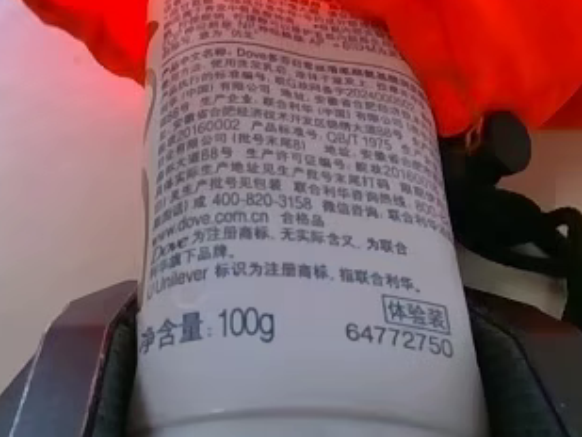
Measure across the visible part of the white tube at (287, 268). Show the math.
Actual size ≈ 3.5 cm
Edges: (146, 263), (458, 274)
Apparent size = √((458 − 146)² + (274 − 263)²) = 312 px
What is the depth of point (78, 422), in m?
0.07
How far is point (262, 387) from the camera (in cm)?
6.9
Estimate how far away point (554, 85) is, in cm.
11.3
